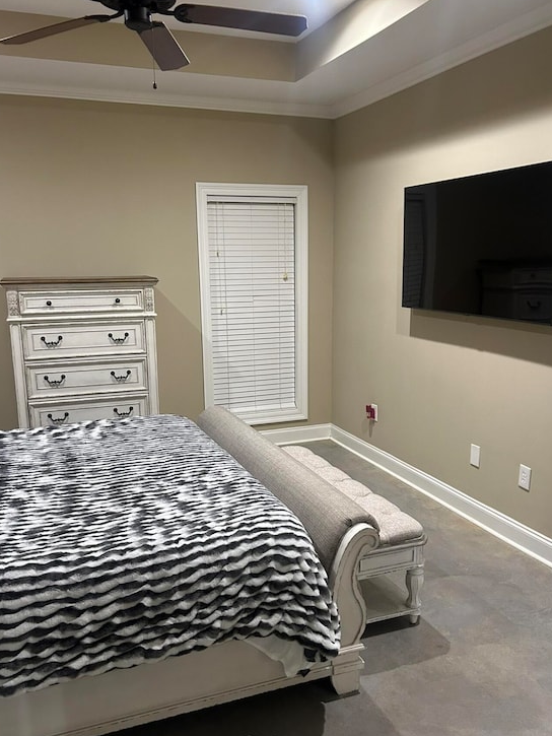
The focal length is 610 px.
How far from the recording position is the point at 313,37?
3855 millimetres

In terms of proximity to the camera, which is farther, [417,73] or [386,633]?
[417,73]

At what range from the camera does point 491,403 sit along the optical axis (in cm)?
342

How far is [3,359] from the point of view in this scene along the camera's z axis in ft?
14.0

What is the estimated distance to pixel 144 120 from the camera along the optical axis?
4395 millimetres

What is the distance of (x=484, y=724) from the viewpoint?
2020 millimetres

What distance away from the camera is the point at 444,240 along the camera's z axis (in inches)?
143

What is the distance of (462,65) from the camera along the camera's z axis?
348 centimetres

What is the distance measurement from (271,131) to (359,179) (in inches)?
30.6

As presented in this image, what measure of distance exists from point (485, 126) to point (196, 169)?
6.93ft

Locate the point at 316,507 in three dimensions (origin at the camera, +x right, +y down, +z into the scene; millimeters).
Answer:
(143, 497, 2173)

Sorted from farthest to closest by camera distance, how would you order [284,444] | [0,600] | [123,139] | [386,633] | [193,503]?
[284,444], [123,139], [386,633], [193,503], [0,600]

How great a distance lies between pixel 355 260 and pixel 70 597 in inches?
142

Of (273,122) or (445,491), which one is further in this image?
(273,122)

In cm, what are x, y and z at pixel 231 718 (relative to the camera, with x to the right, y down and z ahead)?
(-15, 119, 204)

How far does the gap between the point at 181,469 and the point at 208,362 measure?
2.40m

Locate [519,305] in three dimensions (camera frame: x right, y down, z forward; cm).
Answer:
(122, -31, 310)

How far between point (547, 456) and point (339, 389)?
226cm

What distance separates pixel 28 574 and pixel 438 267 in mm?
2853

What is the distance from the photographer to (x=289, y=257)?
5.00m

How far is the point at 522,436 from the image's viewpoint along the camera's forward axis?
10.6 ft

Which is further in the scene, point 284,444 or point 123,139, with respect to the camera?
point 284,444

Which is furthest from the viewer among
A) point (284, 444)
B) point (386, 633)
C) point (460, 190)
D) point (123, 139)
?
point (284, 444)
